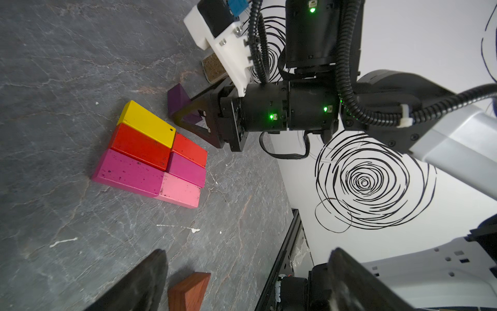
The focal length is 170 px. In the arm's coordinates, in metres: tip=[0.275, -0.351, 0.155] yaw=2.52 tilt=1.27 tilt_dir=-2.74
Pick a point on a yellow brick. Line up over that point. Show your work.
Yellow brick: at (137, 117)
Going straight down, the gripper lands at: (113, 256)
Error right in the picture ≈ -0.025 m, after correcting for the viewing angle (in raw pixels, the point is right of the landing spot)
Error up in the picture ≈ 0.131 m
Picture right, in the arm's axes = (cos(yaw), sin(yaw)) = (cos(2.52), sin(2.52)) = (-0.813, 0.582)
Picture up, in the arm's axes = (-sin(yaw), cos(yaw)) = (-0.582, -0.813)
Move = error right · picture right + error up · picture up = -0.025 · (-0.813, 0.582) + 0.131 · (-0.582, -0.813) = (-0.056, -0.121) m
New position = tip + move = (0.275, -0.351) + (-0.056, -0.121) = (0.219, -0.472) m
Length of the move = √((-0.056)² + (-0.121)²) = 0.133 m
Lined up before moving (within 0.02 m)? 0.133 ≥ 0.02, so no
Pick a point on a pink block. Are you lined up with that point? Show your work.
Pink block: at (123, 173)
Going straight down, the gripper lands at: (113, 256)
Error right in the picture ≈ -0.020 m, after correcting for the viewing angle (in raw pixels, the point is right of the landing spot)
Error up in the picture ≈ 0.068 m
Picture right, in the arm's axes = (cos(yaw), sin(yaw)) = (cos(2.52), sin(2.52)) = (-0.813, 0.582)
Picture up, in the arm's axes = (-sin(yaw), cos(yaw)) = (-0.582, -0.813)
Move = error right · picture right + error up · picture up = -0.020 · (-0.813, 0.582) + 0.068 · (-0.582, -0.813) = (-0.023, -0.067) m
New position = tip + move = (0.275, -0.351) + (-0.023, -0.067) = (0.252, -0.418) m
Length of the move = √((-0.023)² + (-0.067)²) = 0.071 m
Lined up (within 0.02 m)? 0.071 ≥ 0.02, so no
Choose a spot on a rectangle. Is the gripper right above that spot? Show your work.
Rectangle: at (130, 141)
Going straight down, the gripper lands at: (113, 256)
Error right in the picture ≈ -0.023 m, after correcting for the viewing angle (in raw pixels, the point is right of the landing spot)
Error up in the picture ≈ 0.101 m
Picture right, in the arm's axes = (cos(yaw), sin(yaw)) = (cos(2.52), sin(2.52)) = (-0.813, 0.582)
Picture up, in the arm's axes = (-sin(yaw), cos(yaw)) = (-0.582, -0.813)
Move = error right · picture right + error up · picture up = -0.023 · (-0.813, 0.582) + 0.101 · (-0.582, -0.813) = (-0.040, -0.095) m
New position = tip + move = (0.275, -0.351) + (-0.040, -0.095) = (0.235, -0.446) m
Length of the move = √((-0.040)² + (-0.095)²) = 0.103 m
Lined up (within 0.02 m)? 0.103 ≥ 0.02, so no
